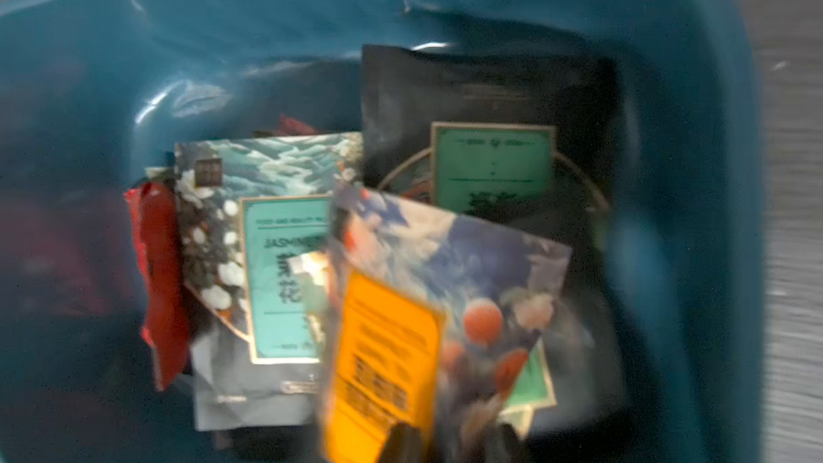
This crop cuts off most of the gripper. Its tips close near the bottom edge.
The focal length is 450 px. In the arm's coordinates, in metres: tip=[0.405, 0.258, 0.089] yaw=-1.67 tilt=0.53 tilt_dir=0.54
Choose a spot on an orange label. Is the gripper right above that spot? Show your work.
Orange label: at (388, 341)
Going straight down, the gripper lands at: (511, 372)
Gap right in the image ≈ -0.020 m
Gap up in the image ≈ 0.017 m
Image right, in the arm's axes = (cos(yaw), sin(yaw)) = (cos(-1.67), sin(-1.67)) = (-0.099, -0.995)
Image up, in the arm's axes = (-sin(yaw), cos(yaw)) = (0.995, -0.099)
Move = gap right · image right + gap up · image up = -0.020 · (-0.099, -0.995) + 0.017 · (0.995, -0.099) = (0.019, 0.018) m
New position = tip + move = (0.405, 0.258) + (0.019, 0.018) = (0.424, 0.276) m
Distance to move = √(0.019² + 0.018²) = 0.026 m
Lined up (within 0.02 m)? 0.026 ≥ 0.02, so no
